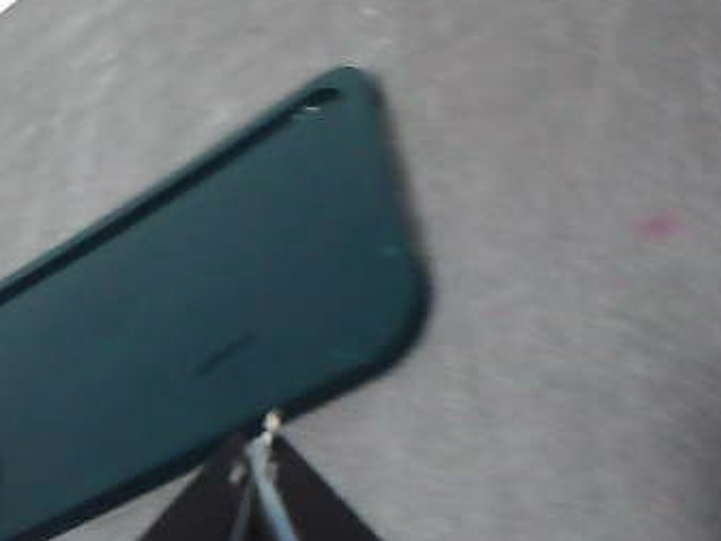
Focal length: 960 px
How far is it, along the gripper's heading, from the fingertips to the dark tray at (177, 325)?
A: 13.6 cm
B: 24.0 cm
B: 24.0 cm
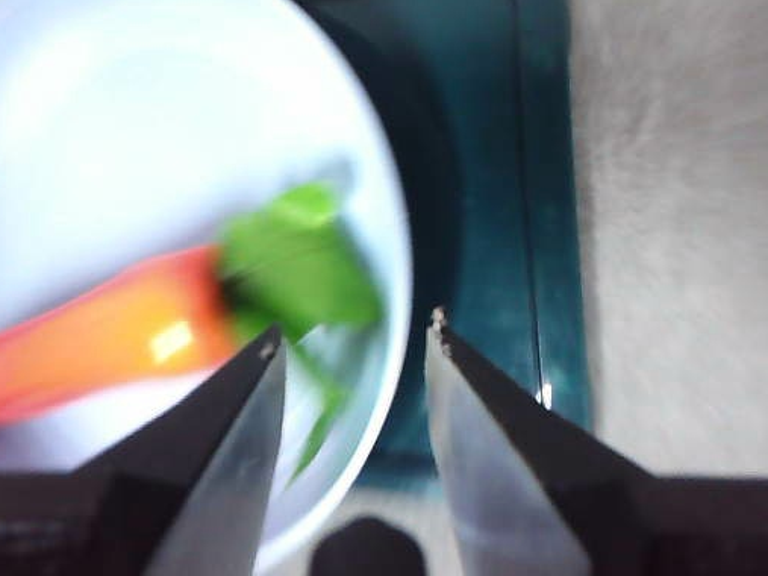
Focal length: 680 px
How far is it, along the gripper's heading, from the fingertips to the carrot at (59, 349)?
A: 4.3 cm
B: 7.5 cm
B: 7.5 cm
